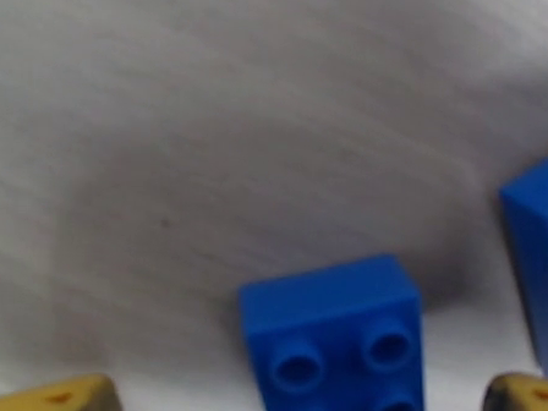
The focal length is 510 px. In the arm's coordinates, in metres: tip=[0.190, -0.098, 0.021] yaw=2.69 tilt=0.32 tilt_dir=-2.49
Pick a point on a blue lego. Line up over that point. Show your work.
Blue lego: pixel (334, 334)
Going straight down, the gripper lands at: (304, 409)
Offset right in the image ≈ 0.005 m
Offset up in the image ≈ 0.020 m
Image right, in the arm's axes = (cos(yaw), sin(yaw)) = (cos(2.69), sin(2.69)) = (-0.900, 0.436)
Image up, in the arm's axes = (-sin(yaw), cos(yaw)) = (-0.436, -0.900)
Move = offset right · image right + offset up · image up = 0.005 · (-0.900, 0.436) + 0.020 · (-0.436, -0.900) = (-0.013, -0.016) m
Target = tip + move = (0.190, -0.098) + (-0.013, -0.016) = (0.177, -0.114) m
Length of the move = √((-0.013)² + (-0.016)²) = 0.021 m
Lined up before the move (within 0.02 m)? 0.021 ≥ 0.02, so no
